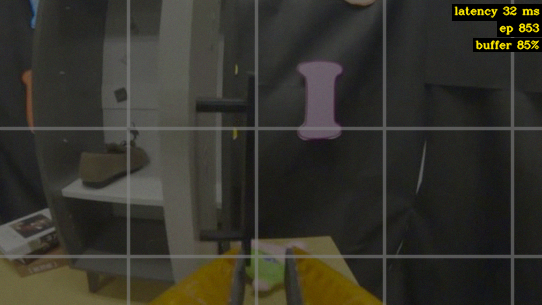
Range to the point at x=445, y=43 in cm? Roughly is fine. 93 centimeters.
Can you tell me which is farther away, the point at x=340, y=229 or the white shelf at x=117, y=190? The point at x=340, y=229.
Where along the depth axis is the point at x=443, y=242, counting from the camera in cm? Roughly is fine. 97 centimeters.
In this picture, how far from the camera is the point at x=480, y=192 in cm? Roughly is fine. 82 centimeters.
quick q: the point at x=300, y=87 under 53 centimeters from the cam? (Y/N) N.
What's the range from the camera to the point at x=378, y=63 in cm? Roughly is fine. 105 centimeters.
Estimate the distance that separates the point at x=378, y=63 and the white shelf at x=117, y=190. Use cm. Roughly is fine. 100 centimeters.
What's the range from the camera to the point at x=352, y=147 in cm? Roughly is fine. 111 centimeters.
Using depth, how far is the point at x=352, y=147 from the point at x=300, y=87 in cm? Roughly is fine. 32 centimeters.
